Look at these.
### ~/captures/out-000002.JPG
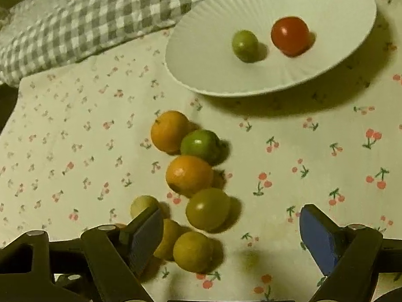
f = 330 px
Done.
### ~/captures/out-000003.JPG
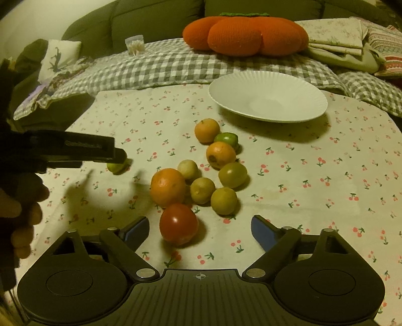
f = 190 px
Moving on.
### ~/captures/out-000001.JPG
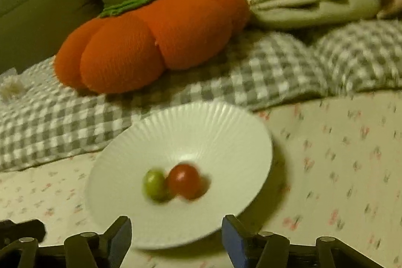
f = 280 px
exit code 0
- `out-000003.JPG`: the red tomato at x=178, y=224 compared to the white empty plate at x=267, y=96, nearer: The red tomato.
